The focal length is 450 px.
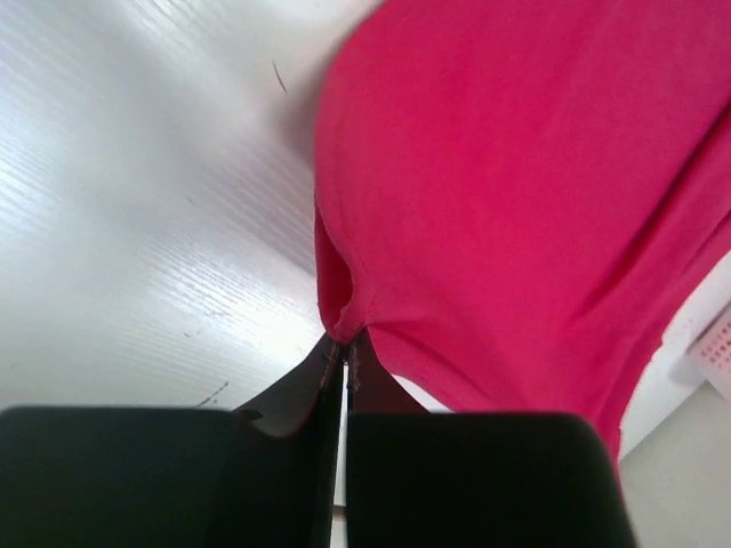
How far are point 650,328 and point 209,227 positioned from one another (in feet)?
1.580

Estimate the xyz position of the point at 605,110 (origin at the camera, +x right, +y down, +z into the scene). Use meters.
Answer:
(0.158, -0.111, 0.293)

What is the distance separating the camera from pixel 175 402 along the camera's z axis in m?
0.268

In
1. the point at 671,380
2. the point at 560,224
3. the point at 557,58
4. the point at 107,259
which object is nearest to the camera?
the point at 107,259

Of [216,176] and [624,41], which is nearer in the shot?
[216,176]

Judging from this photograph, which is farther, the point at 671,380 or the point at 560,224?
the point at 671,380

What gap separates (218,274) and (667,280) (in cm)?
43.0

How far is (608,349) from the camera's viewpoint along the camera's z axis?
47.4 centimetres

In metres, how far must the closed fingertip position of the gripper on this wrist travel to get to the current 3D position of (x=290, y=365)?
0.159

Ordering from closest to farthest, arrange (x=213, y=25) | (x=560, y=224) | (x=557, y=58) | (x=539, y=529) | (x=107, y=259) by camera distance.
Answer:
(x=539, y=529), (x=213, y=25), (x=107, y=259), (x=557, y=58), (x=560, y=224)

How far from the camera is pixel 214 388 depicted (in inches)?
10.90

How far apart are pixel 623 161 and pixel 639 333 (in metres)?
0.232

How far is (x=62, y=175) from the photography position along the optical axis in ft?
0.586

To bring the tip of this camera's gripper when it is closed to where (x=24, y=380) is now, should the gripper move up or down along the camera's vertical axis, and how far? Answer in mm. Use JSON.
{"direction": "down", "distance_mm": 34}

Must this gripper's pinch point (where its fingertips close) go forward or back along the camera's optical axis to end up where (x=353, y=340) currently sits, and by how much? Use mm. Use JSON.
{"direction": "back", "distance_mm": 26}

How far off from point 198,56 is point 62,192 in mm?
79

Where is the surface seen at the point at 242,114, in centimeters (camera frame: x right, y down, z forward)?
(-5.4, -7.2, 19.8)

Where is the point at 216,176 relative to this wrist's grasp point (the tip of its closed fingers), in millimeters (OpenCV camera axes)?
(-63, -64, 58)

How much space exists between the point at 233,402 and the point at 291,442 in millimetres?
267

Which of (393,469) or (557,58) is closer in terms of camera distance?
(393,469)

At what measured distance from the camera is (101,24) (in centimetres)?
15.9

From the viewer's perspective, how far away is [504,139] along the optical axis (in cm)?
26.4

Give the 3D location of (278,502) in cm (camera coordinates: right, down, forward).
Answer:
(-1.0, 2.6, 5.2)

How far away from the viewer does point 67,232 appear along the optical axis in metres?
0.191

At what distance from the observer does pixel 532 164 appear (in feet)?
0.941

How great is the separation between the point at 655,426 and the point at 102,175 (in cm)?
95.5

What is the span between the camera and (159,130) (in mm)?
186
